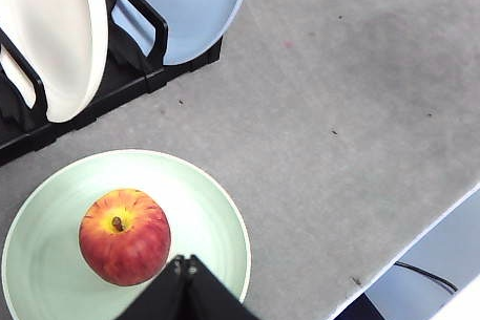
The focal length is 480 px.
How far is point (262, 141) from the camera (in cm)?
49.4
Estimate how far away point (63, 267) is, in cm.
40.2
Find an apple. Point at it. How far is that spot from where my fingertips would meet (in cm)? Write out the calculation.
Where the fingertips would meet: at (184, 270), depth ≈ 13.3 cm
Apple: at (125, 235), depth ≈ 35.5 cm
Forward = object depth - fingertip depth = 35.5 - 13.3 = 22.2 cm
Right of the fingertips ≈ -4.4 cm
Down from the fingertips ≈ 1.8 cm
Total distance = √(forward² + right² + down²) = √(22.2² + (-4.4)² + 1.8²) = 22.7 cm
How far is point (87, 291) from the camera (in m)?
0.39
